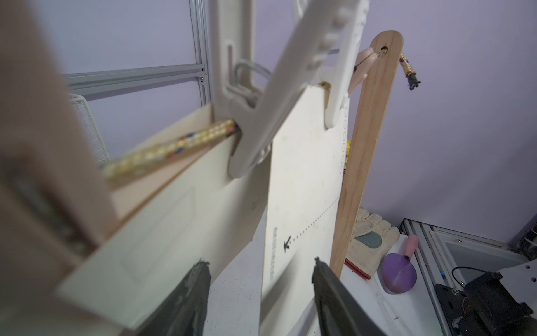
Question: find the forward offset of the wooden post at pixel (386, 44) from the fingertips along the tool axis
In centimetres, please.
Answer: ~14.5 centimetres

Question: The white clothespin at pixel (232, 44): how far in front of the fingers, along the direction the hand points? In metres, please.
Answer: ~0.014 metres

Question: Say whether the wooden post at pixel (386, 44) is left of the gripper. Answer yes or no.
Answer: no

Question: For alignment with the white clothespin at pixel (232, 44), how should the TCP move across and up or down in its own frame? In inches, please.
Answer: left by 0.4 inches, up by 3.7 inches

